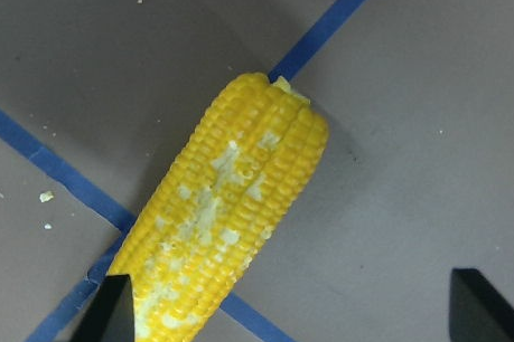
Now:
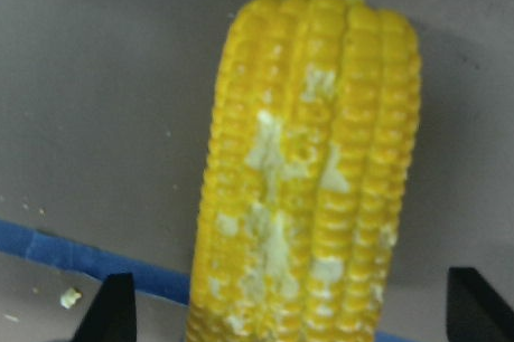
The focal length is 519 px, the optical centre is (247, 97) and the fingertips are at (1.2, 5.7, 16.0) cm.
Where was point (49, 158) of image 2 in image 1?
[75, 103]
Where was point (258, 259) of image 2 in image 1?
[194, 217]
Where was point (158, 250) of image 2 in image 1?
[117, 188]
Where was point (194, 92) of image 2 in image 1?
[187, 103]
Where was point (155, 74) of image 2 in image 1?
[167, 81]
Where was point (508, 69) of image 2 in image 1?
[372, 168]
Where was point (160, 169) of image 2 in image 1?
[143, 139]
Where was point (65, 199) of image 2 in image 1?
[73, 133]
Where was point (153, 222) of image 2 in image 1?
[122, 170]
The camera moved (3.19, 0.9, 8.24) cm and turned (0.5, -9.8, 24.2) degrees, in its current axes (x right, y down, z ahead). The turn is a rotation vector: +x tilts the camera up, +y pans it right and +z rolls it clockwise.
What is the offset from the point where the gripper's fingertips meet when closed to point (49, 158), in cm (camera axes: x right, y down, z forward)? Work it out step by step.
Match in image 1: (75, 103)
Lens distortion: small
With the camera's turn undone = (75, 103) rotated by (-0.5, 9.8, -24.2) degrees = (184, 156)
Shift in x = 184 - 49 = 135 px
Pixels from centre = 184 - 247 = -63 px
Depth = (focal length * move right - pixels from centre * move ahead) / shift = (519 * 3.19 - (-63) * 8.24) / 135 = (1655.61 - (-519.12)) / 135 = 2174.73 / 135 = 16.1 cm
Right of the camera = (x - centre x) * depth / focal length = (49 - 247) * 16.1 / 519 = -6.1 cm
Down from the camera = (y - centre y) * depth / focal length = (158 - 97) * 16.1 / 519 = 1.9 cm
From the fingertips = (right, down, depth) - fingertips = (-6.1, 1.9, 16.1) - (1.2, 5.7, 16.0) = (-7.3, -3.8, 0.1) cm
Between the fingers? no
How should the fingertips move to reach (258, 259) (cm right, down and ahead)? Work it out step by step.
Match in image 1: (194, 217)
Lens distortion: small
With the camera's turn undone = (194, 217) rotated by (-0.5, 9.8, -24.2) degrees = (336, 215)
Shift in x = 336 - 258 = 78 px
Pixels from centre = 336 - 247 = 89 px
Depth = (focal length * move right - pixels from centre * move ahead) / shift = (519 * 3.19 - 89 * 8.24) / 78 = (1655.61 - 733.36) / 78 = 922.25 / 78 = 11.8 cm
Right of the camera = (x - centre x) * depth / focal length = (258 - 247) * 11.8 / 519 = 0.3 cm
Down from the camera = (y - centre y) * depth / focal length = (259 - 97) * 11.8 / 519 = 3.7 cm
From the fingertips = (right, down, depth) - fingertips = (0.3, 3.7, 11.8) - (1.2, 5.7, 16.0) = (-0.9, -2.0, -4.2) cm
Between the fingers? no
